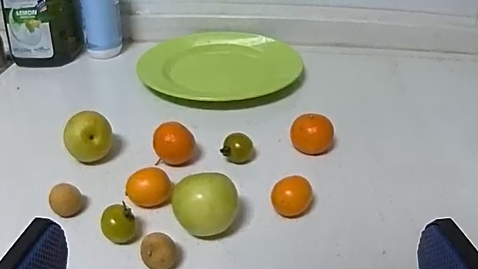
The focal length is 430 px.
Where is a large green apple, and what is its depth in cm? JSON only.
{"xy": [206, 203], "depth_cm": 29.6}
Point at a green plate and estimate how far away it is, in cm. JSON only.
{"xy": [219, 71], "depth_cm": 57.5}
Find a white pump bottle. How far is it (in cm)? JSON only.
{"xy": [99, 3], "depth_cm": 58.5}
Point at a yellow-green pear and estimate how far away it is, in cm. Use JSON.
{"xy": [88, 137], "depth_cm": 37.6}
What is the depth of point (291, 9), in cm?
66.6
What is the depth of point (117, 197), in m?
0.352
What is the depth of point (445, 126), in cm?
45.5
